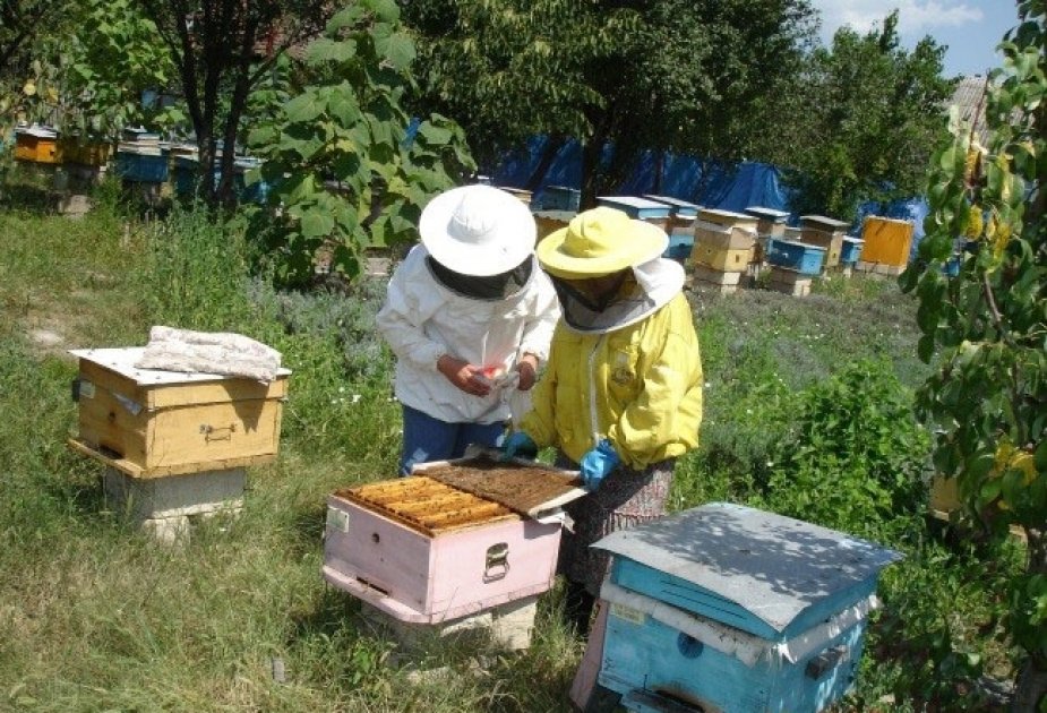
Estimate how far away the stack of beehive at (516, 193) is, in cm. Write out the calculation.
Edges: (498, 187), (530, 206)
True span ≈ 37.5 cm
Span in the image = √((530 - 498)² + (206 - 187)²) = 37 px
Focal length ≈ 1140 px
Distance = focal length · true span / span in the image = 1140 · 37.5 / 37 = 1155.4 cm
